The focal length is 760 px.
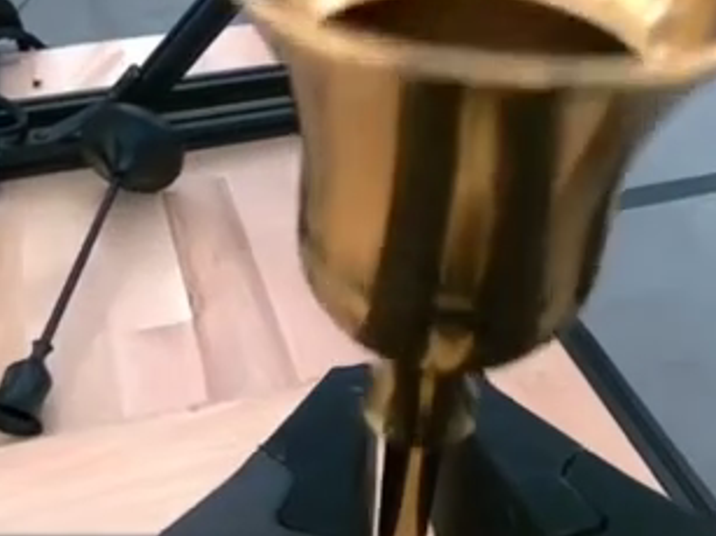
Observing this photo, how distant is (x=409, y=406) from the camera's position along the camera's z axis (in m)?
0.076

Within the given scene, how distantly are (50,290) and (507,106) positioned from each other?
436 millimetres

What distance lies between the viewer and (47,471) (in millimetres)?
196

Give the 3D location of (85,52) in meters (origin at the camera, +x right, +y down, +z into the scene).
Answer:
(-0.232, -0.184, 0.631)

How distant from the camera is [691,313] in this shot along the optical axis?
163.8 centimetres

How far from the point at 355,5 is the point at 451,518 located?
0.195 feet

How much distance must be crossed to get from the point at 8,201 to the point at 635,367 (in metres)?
1.317

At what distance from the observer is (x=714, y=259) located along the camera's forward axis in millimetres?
1765

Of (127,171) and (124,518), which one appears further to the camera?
(127,171)

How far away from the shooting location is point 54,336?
0.415 metres

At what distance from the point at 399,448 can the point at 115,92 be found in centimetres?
48.4

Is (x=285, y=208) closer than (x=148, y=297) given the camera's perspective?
No

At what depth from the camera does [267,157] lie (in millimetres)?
548

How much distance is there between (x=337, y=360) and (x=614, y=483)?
0.349m

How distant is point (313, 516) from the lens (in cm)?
6.3

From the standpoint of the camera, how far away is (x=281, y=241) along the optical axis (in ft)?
1.583

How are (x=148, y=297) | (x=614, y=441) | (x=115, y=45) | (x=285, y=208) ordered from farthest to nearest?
(x=115, y=45) → (x=285, y=208) → (x=148, y=297) → (x=614, y=441)

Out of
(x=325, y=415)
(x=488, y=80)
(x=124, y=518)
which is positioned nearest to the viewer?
(x=488, y=80)

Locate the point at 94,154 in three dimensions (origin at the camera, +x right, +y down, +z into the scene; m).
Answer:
(-0.174, -0.074, 0.490)

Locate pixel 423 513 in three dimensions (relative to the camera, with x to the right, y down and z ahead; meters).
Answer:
(0.007, 0.028, 0.088)

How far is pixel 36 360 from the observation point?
38.7 centimetres

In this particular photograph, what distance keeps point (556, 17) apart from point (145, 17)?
2653mm

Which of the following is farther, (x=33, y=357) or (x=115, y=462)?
(x=33, y=357)
